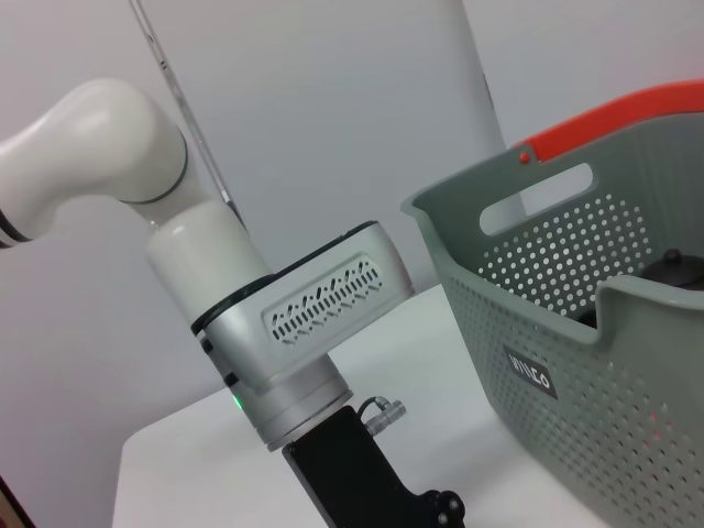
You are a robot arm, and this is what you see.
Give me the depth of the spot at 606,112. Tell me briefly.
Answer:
Its depth is about 56.3 centimetres.
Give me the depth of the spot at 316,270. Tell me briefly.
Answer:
Its depth is about 35.7 centimetres.
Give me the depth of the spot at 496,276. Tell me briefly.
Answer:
Its depth is about 57.8 centimetres.
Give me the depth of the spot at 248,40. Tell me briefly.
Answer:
Its depth is about 73.0 centimetres.
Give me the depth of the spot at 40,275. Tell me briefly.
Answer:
Its depth is about 75.8 centimetres.
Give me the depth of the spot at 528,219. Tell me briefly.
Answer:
Its depth is about 57.7 centimetres.
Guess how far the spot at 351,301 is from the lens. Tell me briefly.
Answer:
36.0 centimetres from the camera.
